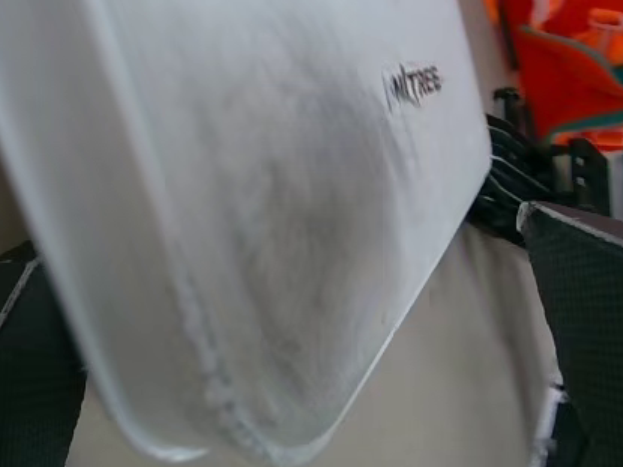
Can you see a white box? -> Yep
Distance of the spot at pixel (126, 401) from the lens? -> 7.7 cm
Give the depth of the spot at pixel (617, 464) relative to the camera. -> 7.7 cm
